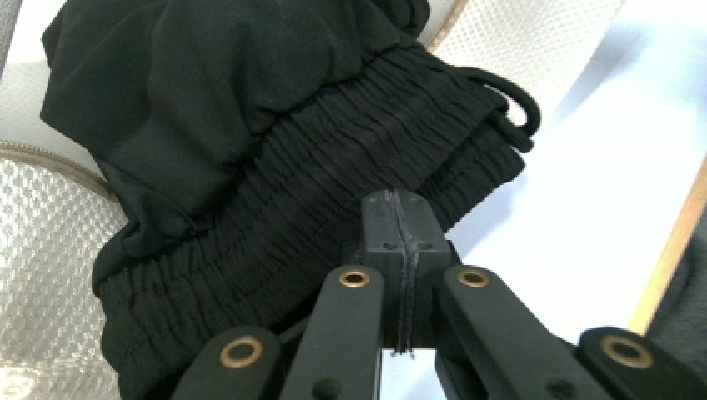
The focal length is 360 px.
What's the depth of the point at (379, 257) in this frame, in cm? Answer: It's roughly 7.7 cm from the lens.
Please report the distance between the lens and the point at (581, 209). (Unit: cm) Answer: Depth: 18.2 cm.
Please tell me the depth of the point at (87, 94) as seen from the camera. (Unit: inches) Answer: Roughly 4.4 in.
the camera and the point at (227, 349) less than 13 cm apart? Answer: Yes.
